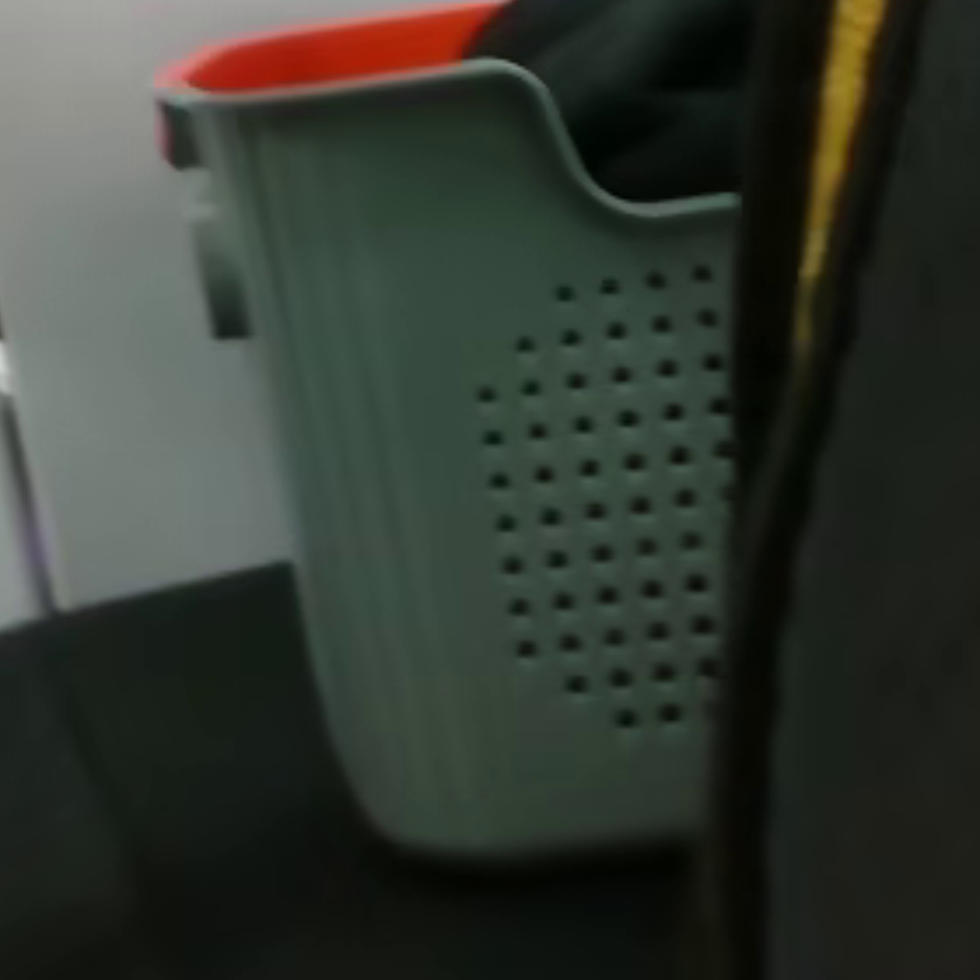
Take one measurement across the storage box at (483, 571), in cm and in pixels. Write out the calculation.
Actual size ~ 18.6 cm
Endpoints: (440, 66), (508, 854)
Size in the image = sqrt((508 - 440)**2 + (854 - 66)**2) = 791 px
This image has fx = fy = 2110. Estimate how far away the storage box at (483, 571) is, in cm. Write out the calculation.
Depth = focal length * actual size / size in the image = 2110 * 18.6 / 791 = 49.6 cm
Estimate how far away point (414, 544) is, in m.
0.485
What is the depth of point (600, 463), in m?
0.476
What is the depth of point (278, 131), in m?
0.463
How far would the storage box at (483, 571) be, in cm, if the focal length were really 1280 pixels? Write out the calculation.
Depth = focal length * actual size / size in the image = 1280 * 18.6 / 791 = 30.1 cm
